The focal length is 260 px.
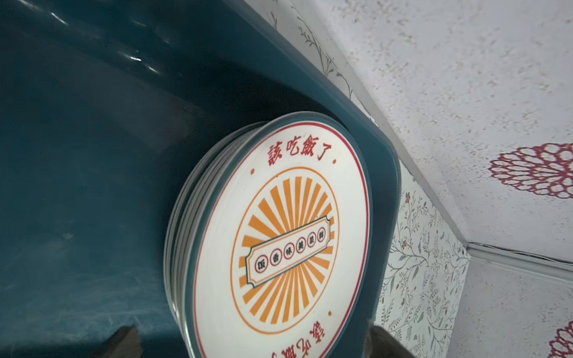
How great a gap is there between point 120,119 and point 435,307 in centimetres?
72.3

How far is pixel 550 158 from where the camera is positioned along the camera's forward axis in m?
0.408

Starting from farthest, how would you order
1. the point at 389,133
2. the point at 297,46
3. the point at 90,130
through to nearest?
the point at 389,133 > the point at 297,46 > the point at 90,130

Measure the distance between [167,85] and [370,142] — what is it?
0.529ft

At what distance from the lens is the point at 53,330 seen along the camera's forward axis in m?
0.125

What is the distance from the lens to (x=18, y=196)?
111mm

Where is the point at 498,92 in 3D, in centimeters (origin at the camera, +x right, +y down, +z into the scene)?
(23.4, -8.9, 33.1)

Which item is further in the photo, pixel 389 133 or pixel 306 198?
pixel 389 133

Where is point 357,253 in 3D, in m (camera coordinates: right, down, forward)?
(0.061, 0.064, 0.240)

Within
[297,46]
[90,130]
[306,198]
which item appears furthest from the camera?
[297,46]

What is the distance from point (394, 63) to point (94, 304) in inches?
14.49

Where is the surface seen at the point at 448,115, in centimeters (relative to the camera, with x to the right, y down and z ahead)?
(21.5, -7.9, 38.8)

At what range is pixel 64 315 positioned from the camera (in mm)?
128

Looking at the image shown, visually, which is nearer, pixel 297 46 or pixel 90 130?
pixel 90 130

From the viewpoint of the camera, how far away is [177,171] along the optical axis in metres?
0.170

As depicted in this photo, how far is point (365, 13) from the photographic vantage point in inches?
11.18

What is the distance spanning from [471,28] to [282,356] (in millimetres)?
317

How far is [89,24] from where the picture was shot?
12.3cm

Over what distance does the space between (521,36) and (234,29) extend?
276 mm

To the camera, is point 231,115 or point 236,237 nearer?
point 236,237

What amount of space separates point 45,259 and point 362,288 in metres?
0.248

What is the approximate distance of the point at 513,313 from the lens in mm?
757

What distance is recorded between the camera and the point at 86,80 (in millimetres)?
128
